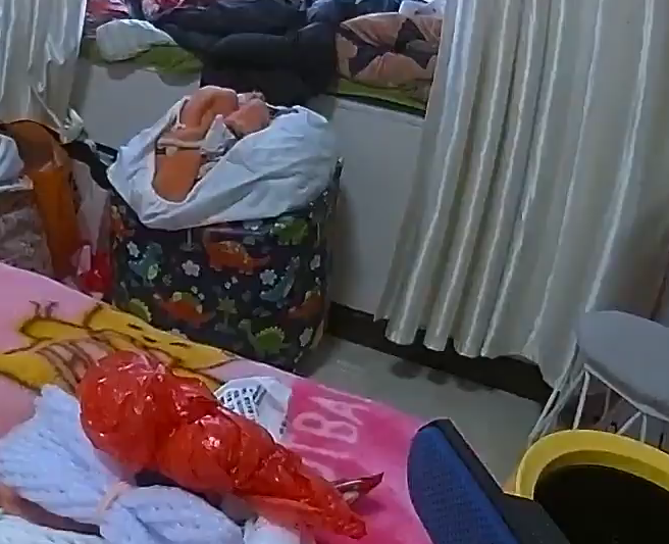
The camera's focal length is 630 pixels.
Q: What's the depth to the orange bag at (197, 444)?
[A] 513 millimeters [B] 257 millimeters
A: B
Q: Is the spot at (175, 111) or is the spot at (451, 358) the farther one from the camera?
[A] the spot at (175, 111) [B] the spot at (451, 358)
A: B
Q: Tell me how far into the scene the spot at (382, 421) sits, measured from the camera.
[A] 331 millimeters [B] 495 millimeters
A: B
